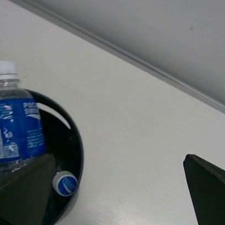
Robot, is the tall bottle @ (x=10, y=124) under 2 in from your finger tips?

no

